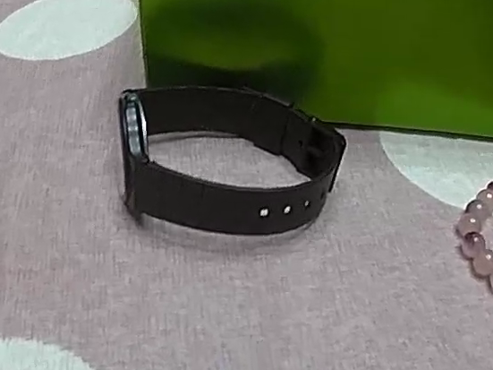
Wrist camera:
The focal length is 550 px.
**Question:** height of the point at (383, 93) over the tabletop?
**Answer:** about 1.8 cm

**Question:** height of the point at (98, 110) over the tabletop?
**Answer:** about 0.0 cm

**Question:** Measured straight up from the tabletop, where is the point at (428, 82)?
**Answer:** about 2.5 cm

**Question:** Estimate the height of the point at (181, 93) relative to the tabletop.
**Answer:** about 1.9 cm

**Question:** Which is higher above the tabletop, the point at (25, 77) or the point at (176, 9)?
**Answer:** the point at (176, 9)

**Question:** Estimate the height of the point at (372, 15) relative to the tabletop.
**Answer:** about 4.9 cm

